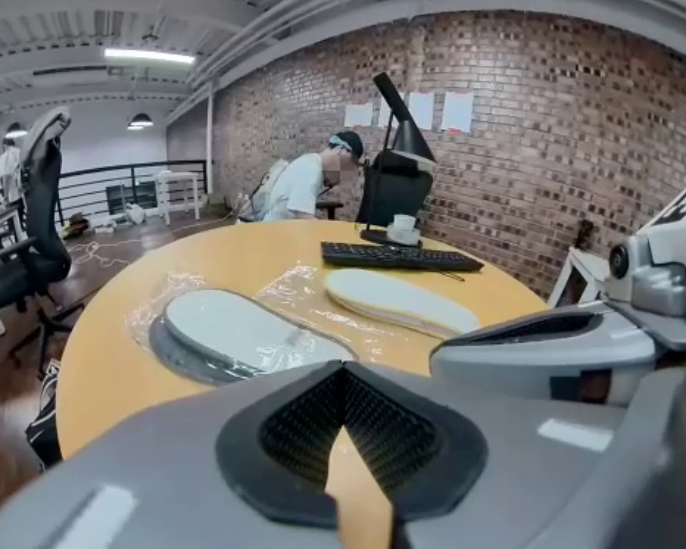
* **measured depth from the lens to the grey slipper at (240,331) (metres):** 0.25
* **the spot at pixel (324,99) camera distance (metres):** 1.93
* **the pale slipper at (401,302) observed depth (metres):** 0.35
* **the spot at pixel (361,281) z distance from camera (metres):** 0.40
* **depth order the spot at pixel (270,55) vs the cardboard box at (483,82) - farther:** No cardboard box visible
